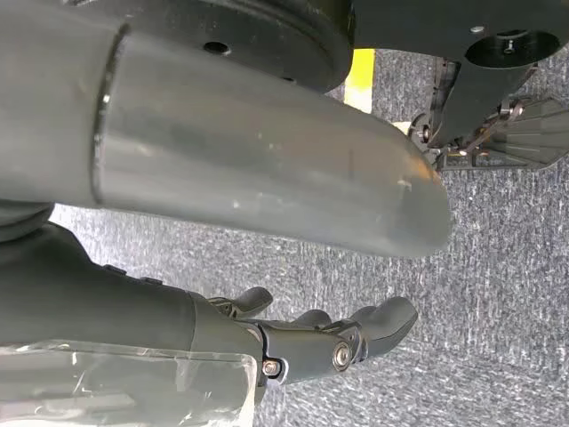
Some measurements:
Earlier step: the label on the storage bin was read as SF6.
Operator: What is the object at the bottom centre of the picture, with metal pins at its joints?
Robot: It is a dark grey robot hand with jointed fingers.
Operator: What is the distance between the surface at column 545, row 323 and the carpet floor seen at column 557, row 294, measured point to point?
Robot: 4 centimeters
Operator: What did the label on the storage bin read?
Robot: The label on the storage bin read SF6.
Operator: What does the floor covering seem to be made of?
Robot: Carpet fibres
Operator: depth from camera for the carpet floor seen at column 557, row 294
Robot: 49 centimeters
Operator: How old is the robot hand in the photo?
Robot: The photo can't show how old the robot hand is.
